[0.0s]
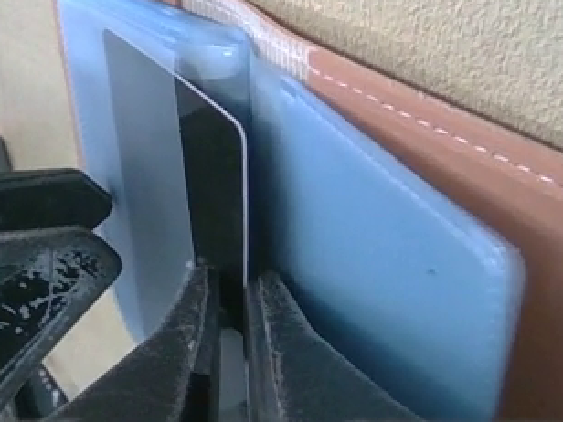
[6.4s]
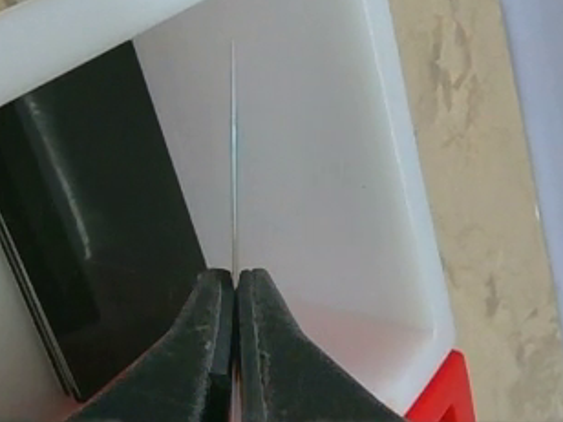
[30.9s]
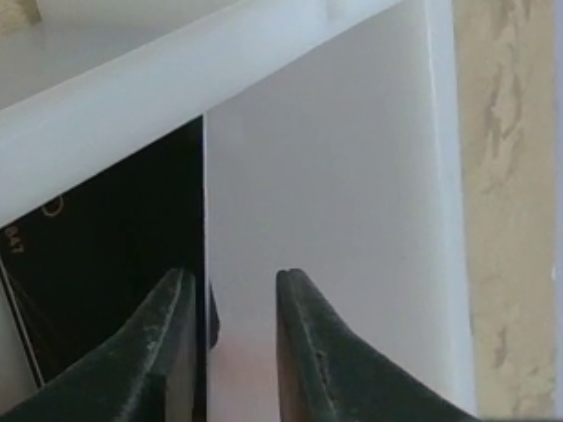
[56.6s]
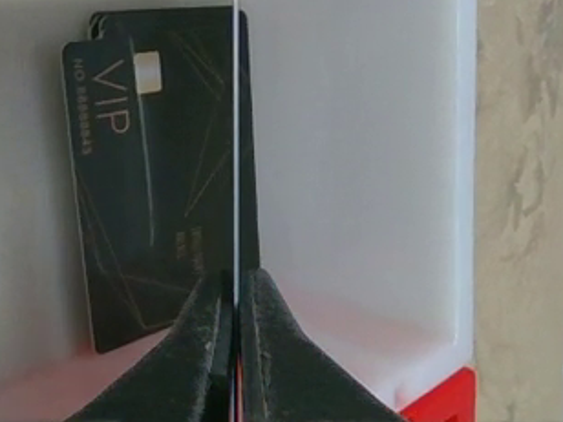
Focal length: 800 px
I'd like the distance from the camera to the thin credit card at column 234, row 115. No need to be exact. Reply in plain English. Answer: 243 mm from the camera.
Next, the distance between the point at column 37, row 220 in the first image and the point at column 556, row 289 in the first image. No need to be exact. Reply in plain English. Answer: 126 mm
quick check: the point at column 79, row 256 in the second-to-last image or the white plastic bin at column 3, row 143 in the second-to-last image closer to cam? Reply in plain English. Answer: Pretty sure it's the white plastic bin at column 3, row 143 in the second-to-last image.
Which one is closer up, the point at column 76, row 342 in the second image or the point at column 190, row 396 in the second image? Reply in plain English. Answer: The point at column 190, row 396 in the second image is closest.
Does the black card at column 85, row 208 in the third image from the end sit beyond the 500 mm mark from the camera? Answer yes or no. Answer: no
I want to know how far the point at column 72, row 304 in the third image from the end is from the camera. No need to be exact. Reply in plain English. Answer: Estimated at 199 mm.
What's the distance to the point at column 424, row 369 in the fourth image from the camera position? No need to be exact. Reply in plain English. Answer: Depth: 215 mm.
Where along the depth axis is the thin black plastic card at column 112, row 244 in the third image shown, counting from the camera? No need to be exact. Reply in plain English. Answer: The depth is 175 mm.
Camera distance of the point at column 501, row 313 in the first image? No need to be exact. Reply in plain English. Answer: The camera is 95 mm from the point at column 501, row 313 in the first image.
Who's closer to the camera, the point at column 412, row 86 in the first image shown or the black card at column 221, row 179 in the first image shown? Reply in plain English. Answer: Should be the point at column 412, row 86 in the first image shown.
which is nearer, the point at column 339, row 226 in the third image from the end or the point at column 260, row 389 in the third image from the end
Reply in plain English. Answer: The nearer one is the point at column 260, row 389 in the third image from the end.
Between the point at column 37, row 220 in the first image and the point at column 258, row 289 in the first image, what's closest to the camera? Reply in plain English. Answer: The closer one is the point at column 258, row 289 in the first image.
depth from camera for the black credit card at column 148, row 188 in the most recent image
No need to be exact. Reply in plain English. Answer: Around 224 mm.
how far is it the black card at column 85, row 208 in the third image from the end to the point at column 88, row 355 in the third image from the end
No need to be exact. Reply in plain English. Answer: Approximately 38 mm.
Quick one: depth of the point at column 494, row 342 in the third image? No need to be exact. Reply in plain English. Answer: 406 mm, roughly.
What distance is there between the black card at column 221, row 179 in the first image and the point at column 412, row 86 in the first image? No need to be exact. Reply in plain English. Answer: Looks like 42 mm.
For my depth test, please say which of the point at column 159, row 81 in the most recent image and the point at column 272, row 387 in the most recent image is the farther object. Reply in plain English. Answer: That's the point at column 159, row 81 in the most recent image.
